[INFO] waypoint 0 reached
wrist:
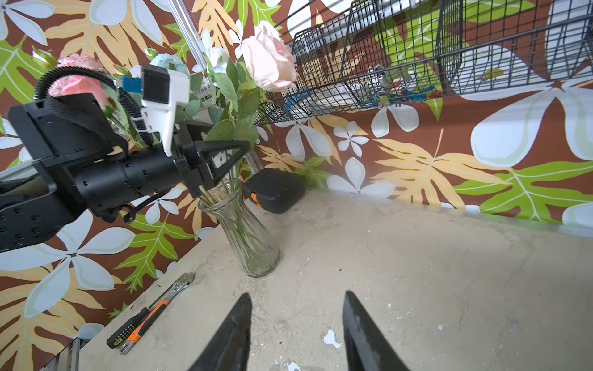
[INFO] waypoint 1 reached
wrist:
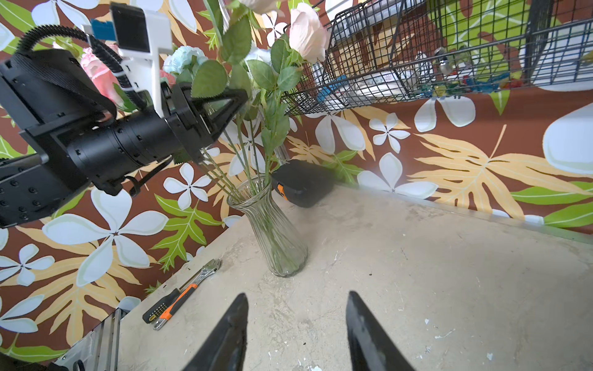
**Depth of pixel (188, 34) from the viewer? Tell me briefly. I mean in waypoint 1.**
Pixel (188, 34) is at a depth of 0.639 metres.

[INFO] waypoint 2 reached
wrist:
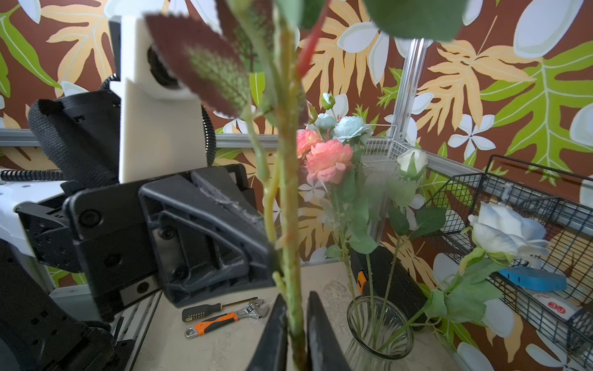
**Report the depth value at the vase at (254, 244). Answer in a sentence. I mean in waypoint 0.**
The distance between the camera and the vase at (254, 244) comes out to 0.456 metres.

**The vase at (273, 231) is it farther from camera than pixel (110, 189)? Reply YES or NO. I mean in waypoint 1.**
YES

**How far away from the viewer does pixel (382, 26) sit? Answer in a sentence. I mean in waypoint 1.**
The distance between the camera and pixel (382, 26) comes out to 0.378 metres.

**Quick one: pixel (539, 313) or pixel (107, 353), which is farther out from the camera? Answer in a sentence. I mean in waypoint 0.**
Of pixel (107, 353) and pixel (539, 313), the more remote from the camera is pixel (107, 353).

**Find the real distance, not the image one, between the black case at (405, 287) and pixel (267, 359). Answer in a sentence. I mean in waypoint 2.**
The distance of the black case at (405, 287) from pixel (267, 359) is about 0.641 metres.

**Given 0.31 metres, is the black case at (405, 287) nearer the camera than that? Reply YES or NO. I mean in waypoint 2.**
NO

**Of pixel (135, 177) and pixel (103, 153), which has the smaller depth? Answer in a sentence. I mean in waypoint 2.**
For pixel (135, 177) versus pixel (103, 153), closer to the camera is pixel (135, 177).

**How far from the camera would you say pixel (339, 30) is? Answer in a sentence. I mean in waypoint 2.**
Relative to the camera, pixel (339, 30) sits at a depth of 0.527 metres.

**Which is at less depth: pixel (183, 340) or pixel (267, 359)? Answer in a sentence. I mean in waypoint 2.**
Checking pixel (183, 340) against pixel (267, 359), the one with less depth is pixel (267, 359).

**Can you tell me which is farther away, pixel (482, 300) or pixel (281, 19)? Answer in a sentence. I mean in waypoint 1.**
Comparing pixel (482, 300) with pixel (281, 19), the object at greater depth is pixel (281, 19).

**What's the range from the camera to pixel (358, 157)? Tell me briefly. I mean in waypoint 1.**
Pixel (358, 157) is at a depth of 0.619 metres.

